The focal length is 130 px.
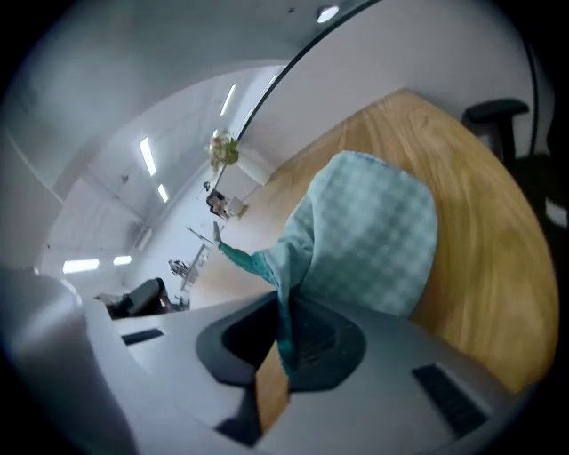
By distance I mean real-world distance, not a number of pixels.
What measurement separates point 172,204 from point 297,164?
652.3 cm

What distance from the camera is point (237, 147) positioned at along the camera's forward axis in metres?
0.547

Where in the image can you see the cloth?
(373, 231)

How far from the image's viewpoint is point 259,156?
60.9 centimetres

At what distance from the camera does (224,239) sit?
2.317 ft

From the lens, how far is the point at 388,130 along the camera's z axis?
0.170 metres

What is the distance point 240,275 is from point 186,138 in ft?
17.706

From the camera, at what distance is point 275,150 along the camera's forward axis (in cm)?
56.0

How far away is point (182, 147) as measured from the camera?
364.0 centimetres

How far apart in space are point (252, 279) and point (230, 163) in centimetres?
53.7

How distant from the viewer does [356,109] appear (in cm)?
31.0

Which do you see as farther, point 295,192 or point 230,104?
point 230,104

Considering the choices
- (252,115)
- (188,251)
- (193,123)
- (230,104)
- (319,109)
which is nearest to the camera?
(319,109)

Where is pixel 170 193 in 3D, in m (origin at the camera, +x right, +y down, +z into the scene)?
(-4.875, -1.355, 4.689)

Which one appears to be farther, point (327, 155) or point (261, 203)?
point (261, 203)

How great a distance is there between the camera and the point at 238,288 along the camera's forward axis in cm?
26.8

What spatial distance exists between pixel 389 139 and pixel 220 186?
1.085m

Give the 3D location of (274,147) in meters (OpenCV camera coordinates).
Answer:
(-0.040, -0.345, 0.545)
